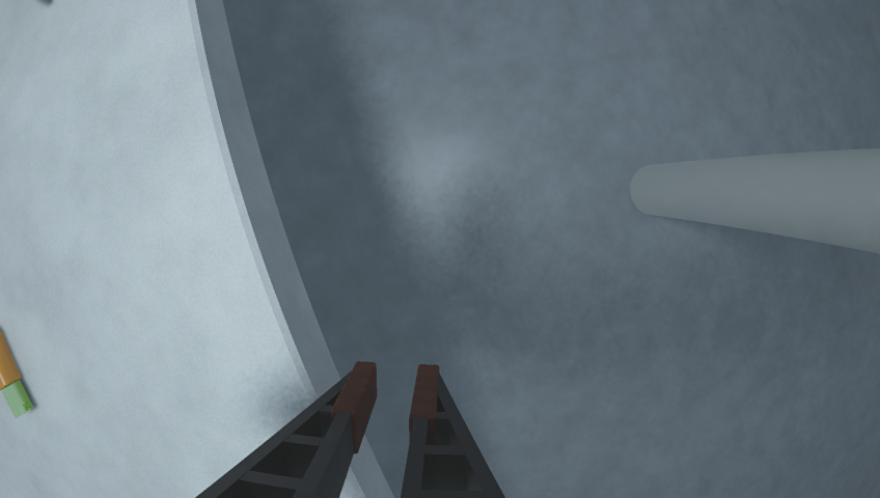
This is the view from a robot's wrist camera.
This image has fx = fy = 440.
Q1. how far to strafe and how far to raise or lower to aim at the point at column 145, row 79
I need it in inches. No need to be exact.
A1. left by 3, up by 4

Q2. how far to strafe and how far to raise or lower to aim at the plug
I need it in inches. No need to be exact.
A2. left by 7, down by 1

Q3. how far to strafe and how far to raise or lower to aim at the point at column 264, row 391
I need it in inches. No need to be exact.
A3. left by 2, down by 0

